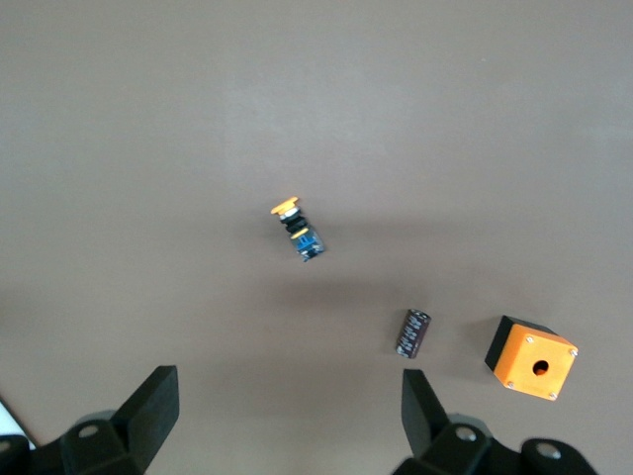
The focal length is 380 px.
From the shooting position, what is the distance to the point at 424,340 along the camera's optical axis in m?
0.544

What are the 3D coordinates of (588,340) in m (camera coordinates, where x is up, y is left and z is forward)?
(-0.146, -0.386, 0.542)

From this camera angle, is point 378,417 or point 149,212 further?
point 378,417

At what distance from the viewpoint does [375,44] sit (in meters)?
0.470

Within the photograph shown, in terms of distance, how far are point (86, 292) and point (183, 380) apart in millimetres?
186

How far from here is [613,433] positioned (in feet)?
1.870

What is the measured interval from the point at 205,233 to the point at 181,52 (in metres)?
0.229

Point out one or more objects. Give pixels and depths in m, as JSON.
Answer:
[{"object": "orange cube", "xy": [533, 359], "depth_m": 0.485}]

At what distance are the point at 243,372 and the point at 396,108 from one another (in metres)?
0.422

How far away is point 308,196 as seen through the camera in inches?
19.97

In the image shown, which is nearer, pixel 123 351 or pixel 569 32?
pixel 569 32

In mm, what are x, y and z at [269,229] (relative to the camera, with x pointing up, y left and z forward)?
(13, 66, 516)

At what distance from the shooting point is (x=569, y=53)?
470 millimetres

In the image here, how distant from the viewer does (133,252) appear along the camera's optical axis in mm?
524

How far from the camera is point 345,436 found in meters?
0.575

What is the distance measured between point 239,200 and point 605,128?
1.583 feet

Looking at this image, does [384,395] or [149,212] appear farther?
[384,395]

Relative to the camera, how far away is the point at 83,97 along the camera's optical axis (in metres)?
0.485
